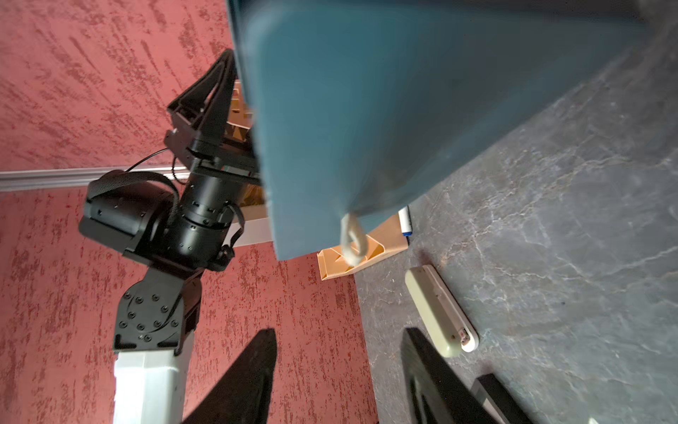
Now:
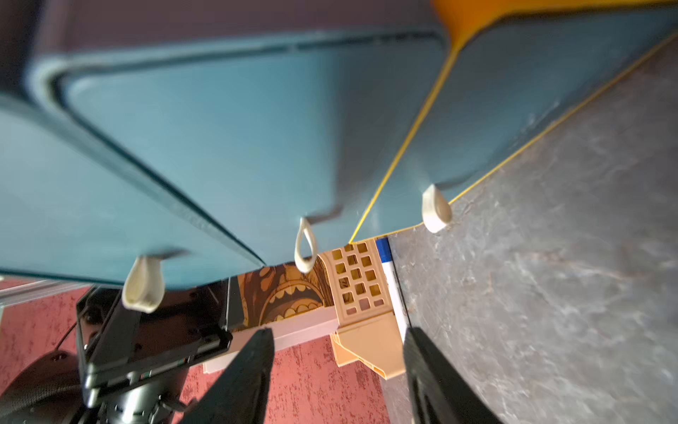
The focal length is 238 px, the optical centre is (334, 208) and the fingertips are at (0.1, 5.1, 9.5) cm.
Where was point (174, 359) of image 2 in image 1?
[242, 166]
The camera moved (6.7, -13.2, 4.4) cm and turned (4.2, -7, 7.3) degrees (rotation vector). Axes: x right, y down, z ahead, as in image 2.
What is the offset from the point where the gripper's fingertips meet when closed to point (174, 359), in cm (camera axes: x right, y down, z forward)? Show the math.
Match in image 1: (242, 166)
Lens distortion: small
With the camera's turn undone = (242, 166) rotated by (-4.2, 7, -7.3) degrees = (271, 195)
Shift in y = 195 - 359 = -164 px
Pixels from centre = 195 - 208 = -13 px
Depth = (focal length · move down - pixels from centre · move ahead) / shift = (238 · (-13.2) - (-13) · 4.4) / (-164) = (-3141.6 - (-57.2)) / (-164) = -3084.4 / (-164) = 18.8 cm
Right of the camera ≈ -12.7 cm
Down from the camera ≈ 11.2 cm
Offset = (right, down, depth) - fingertips = (-12.7, 11.2, 18.8) - (0.1, 5.1, 9.5) = (-12.8, 6.1, 9.3) cm
Between the fingers? no
